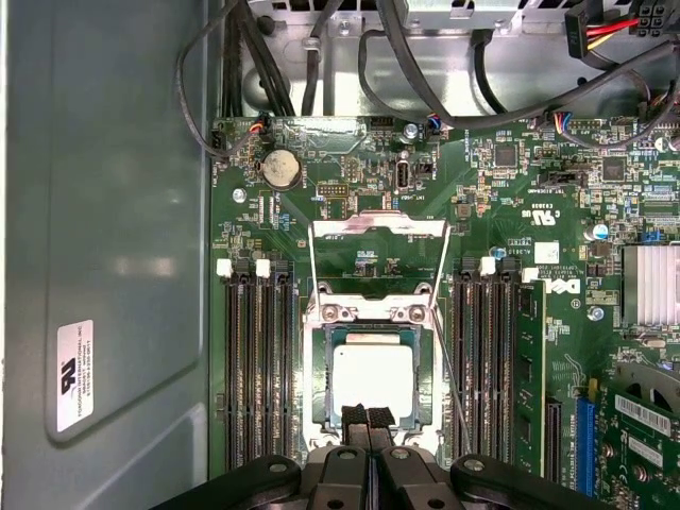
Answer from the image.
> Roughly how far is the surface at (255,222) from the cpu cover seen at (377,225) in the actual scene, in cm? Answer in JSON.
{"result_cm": 6.8}
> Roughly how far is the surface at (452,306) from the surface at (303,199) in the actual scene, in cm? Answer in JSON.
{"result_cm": 10.0}
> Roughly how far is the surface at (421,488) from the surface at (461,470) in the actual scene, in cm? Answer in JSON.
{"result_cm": 1.5}
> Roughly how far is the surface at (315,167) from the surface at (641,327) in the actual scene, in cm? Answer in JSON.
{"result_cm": 19.7}
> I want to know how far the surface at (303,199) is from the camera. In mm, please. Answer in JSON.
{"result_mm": 233}
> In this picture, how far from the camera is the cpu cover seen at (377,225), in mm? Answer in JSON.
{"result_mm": 221}
